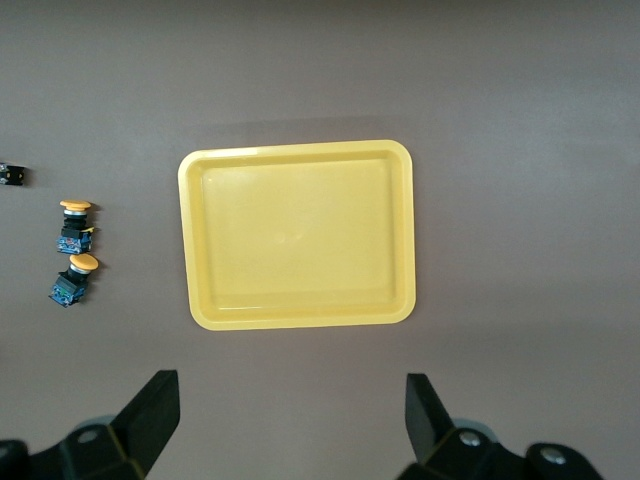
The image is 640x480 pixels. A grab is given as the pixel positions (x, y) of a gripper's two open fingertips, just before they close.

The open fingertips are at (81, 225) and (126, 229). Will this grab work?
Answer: No

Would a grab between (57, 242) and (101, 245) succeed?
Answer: Yes

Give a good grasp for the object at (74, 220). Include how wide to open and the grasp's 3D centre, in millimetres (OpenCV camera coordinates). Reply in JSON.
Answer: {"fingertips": [[53, 245], [105, 248]], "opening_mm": 81, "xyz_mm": [-374, 8, 590]}

